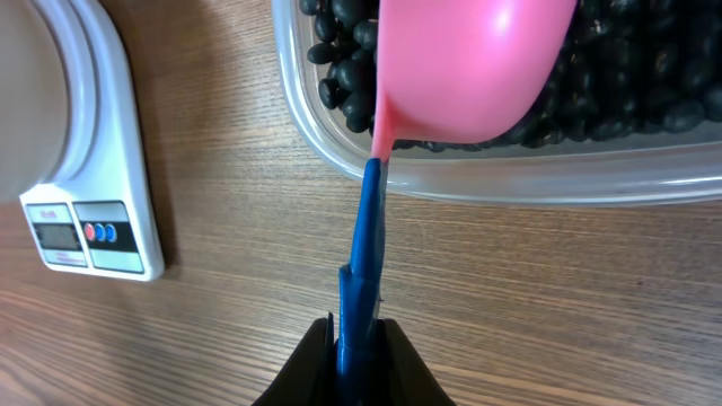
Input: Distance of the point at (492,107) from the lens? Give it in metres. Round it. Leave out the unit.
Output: 0.10
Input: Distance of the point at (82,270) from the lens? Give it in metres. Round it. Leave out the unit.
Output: 0.30
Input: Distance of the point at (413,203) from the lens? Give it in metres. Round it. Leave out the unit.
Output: 0.18
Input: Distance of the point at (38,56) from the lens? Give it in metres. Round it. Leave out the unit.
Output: 0.21
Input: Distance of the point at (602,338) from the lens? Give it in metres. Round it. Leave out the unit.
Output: 0.15
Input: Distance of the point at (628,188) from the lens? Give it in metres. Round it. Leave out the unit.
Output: 0.09
